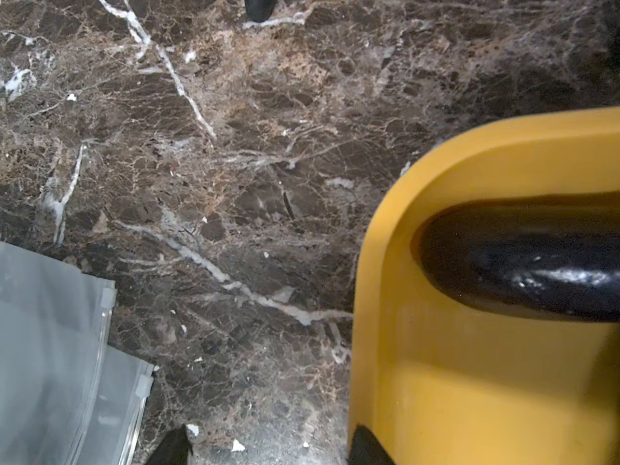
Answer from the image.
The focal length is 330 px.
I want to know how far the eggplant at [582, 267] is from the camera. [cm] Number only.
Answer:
11.4
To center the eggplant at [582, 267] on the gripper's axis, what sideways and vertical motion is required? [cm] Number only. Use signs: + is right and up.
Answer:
[11.1, 3.5]
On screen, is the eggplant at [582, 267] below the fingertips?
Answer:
no
